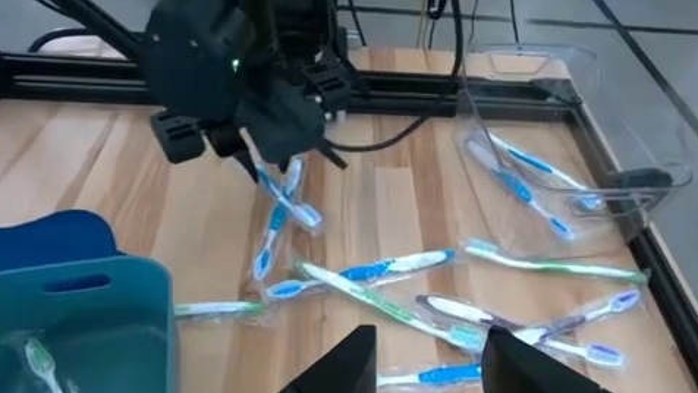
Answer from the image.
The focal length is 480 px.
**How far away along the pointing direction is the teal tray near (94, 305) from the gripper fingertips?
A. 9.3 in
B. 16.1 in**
A. 9.3 in

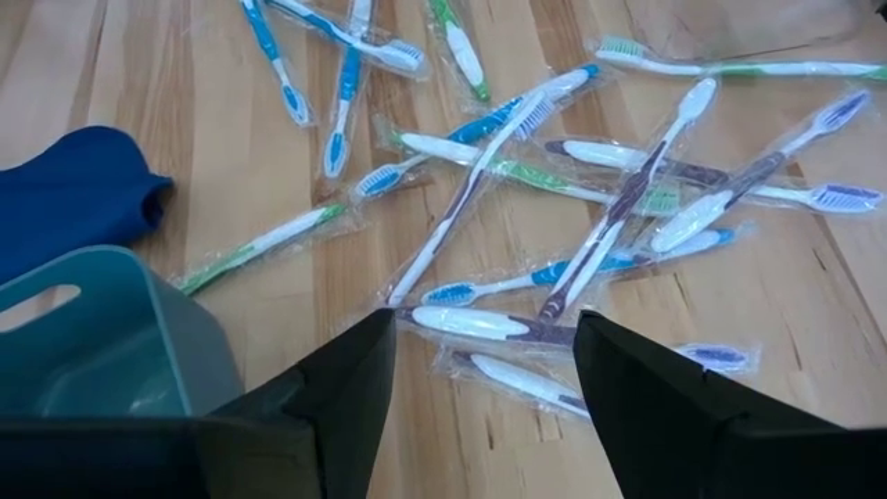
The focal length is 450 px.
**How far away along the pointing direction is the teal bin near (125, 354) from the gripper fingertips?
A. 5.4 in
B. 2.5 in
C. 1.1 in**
A. 5.4 in

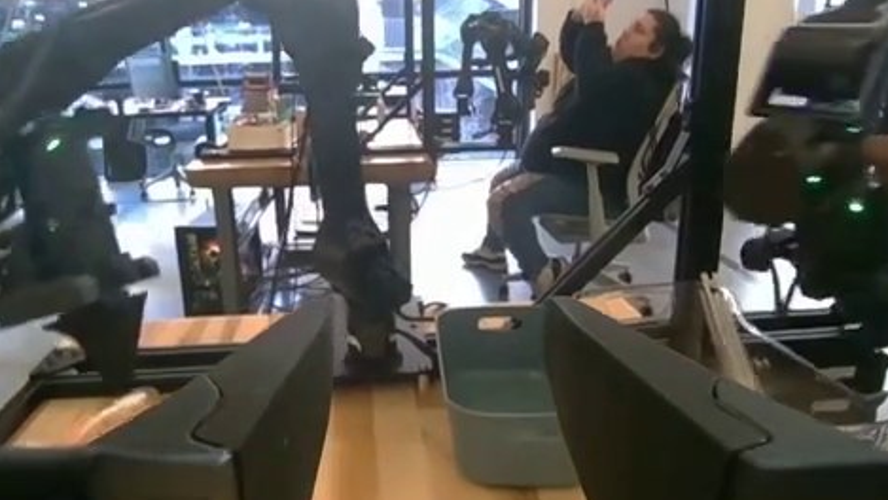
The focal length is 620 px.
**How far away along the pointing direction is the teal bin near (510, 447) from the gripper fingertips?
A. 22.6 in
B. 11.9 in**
B. 11.9 in

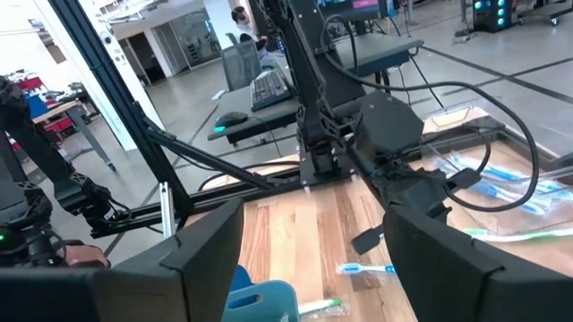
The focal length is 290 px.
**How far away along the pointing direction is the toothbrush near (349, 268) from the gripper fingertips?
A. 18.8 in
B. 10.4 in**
B. 10.4 in

